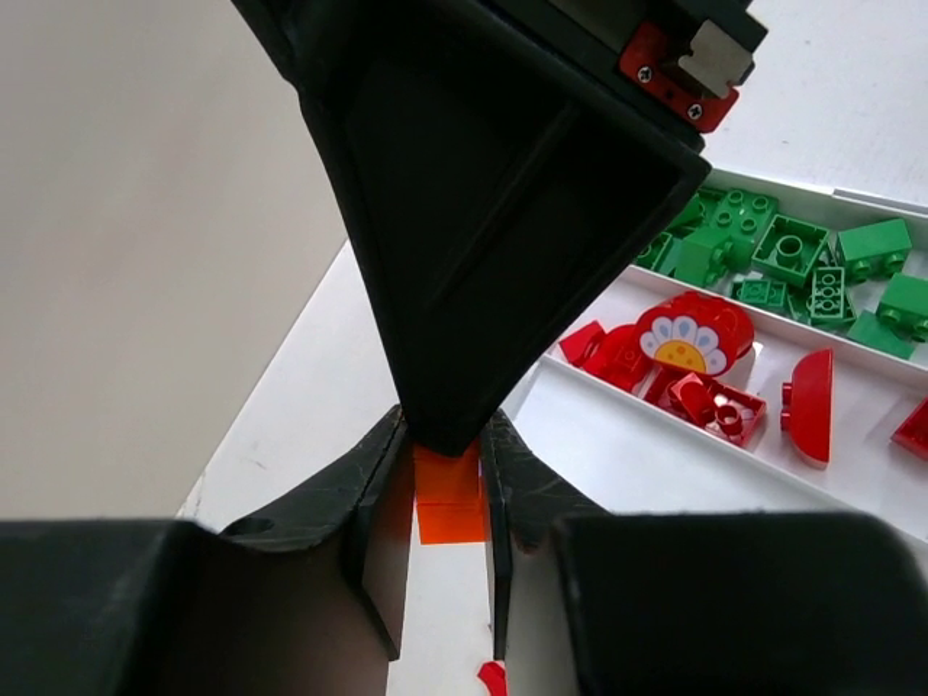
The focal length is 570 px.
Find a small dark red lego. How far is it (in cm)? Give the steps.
Position in the image: (804, 416)
Opposite edges: (804, 458), (808, 355)
Span in pixels = sqrt((808 - 804)^2 + (458 - 355)^2) = 103 px
Physical span: about 5.7 cm
Depth = focal length * physical span / span in pixels = 570 * 5.7 / 103 = 31.5 cm
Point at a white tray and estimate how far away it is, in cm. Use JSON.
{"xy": [624, 450], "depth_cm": 37.8}
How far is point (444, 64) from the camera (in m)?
0.092
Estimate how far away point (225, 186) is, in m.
0.470
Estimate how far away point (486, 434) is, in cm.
12.1
